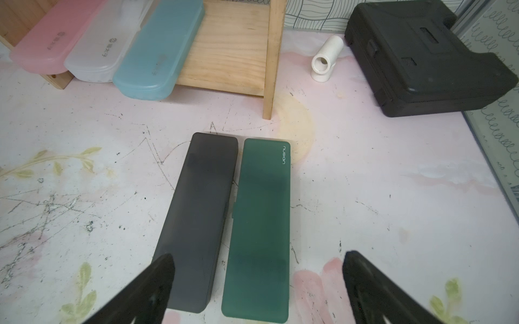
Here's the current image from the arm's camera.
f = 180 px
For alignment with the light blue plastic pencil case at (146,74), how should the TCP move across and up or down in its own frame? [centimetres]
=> To center the light blue plastic pencil case at (146,74) on the tool axis, the gripper moves 14.6 centimetres left and 7.3 centimetres up.
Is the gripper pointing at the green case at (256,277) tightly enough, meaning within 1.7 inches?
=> no
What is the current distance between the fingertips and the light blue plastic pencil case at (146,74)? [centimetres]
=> The light blue plastic pencil case at (146,74) is 25.4 centimetres away.
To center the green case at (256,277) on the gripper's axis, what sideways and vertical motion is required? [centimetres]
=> The alignment correction needed for the green case at (256,277) in gripper coordinates is 0.1 centimetres left and 10.3 centimetres down.
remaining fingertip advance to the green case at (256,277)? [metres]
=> 0.058 metres in the pointing direction.
